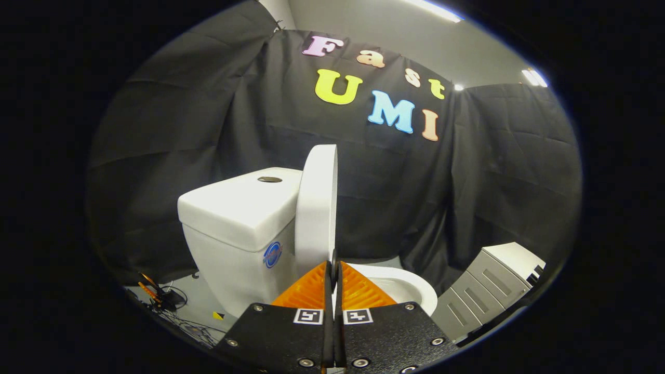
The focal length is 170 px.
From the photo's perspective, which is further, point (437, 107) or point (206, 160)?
point (437, 107)

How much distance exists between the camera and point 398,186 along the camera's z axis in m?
1.105

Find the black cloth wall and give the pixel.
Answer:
[171, 130]

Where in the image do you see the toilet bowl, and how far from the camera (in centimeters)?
[411, 286], 42.5 centimeters

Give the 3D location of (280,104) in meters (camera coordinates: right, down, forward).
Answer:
(-0.330, -0.605, 0.837)

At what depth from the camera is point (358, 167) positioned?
101.6 cm

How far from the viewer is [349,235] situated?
1107 mm

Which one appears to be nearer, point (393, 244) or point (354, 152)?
point (354, 152)

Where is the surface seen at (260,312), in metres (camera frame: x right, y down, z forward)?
(-0.039, 0.070, 0.060)

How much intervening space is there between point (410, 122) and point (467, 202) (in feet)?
2.512

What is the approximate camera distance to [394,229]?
1171mm

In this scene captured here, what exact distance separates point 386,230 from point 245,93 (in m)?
1.427

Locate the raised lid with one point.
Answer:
[317, 208]

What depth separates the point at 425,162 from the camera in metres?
1.126

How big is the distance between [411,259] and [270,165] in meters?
1.255

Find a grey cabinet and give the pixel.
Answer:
[489,291]

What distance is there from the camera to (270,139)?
87.6 centimetres

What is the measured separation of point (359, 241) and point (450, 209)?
0.718m

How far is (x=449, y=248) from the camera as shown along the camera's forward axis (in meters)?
0.976

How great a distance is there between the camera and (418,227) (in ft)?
3.912

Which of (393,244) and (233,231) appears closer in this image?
(233,231)

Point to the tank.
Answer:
[234,218]
